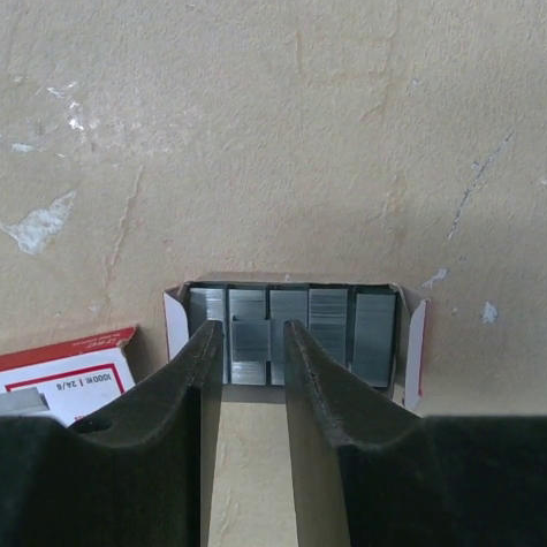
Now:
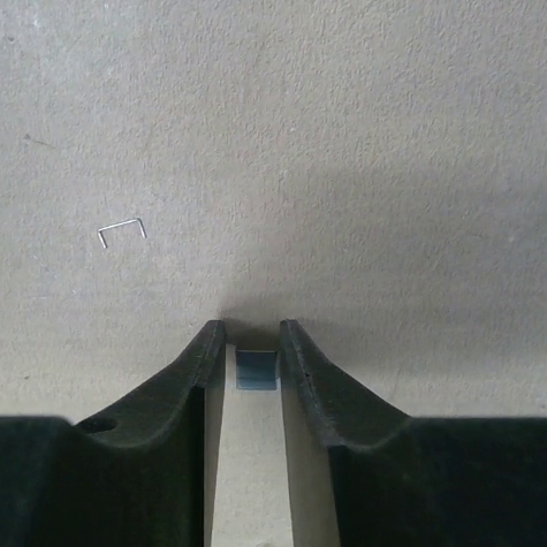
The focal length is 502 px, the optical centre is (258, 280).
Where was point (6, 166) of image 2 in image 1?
hidden
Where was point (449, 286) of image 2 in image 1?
out of view
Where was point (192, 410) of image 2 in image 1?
on the gripper
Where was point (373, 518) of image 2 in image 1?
on the gripper
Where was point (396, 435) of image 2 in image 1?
on the gripper
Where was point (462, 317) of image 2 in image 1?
out of view
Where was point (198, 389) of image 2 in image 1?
on the gripper
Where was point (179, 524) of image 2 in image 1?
on the gripper
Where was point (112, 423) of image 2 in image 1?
on the gripper
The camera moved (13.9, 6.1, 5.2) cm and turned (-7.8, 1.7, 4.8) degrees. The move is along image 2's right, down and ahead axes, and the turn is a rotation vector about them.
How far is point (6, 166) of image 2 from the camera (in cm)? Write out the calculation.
Same point in image 1: hidden, so can't triangulate
Depth by eye ≈ 13.6 cm
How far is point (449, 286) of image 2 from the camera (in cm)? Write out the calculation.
Same point in image 1: out of view, so can't triangulate
Depth by eye ≈ 14.4 cm
